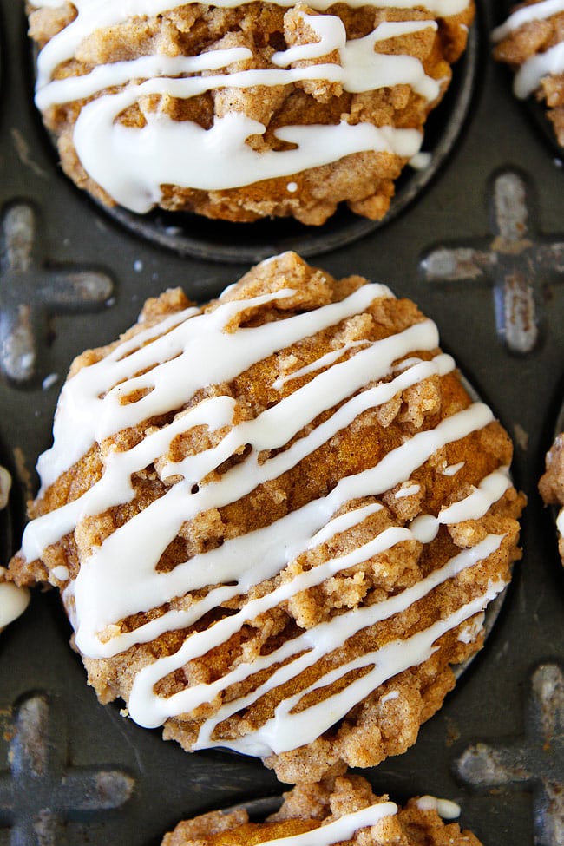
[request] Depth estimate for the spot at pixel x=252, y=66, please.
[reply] 21.3 cm
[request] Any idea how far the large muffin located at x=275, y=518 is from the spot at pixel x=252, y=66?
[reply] 7.6 cm
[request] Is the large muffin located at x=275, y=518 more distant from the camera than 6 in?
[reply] Yep
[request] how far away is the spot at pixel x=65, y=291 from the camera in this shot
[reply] 23.6 cm
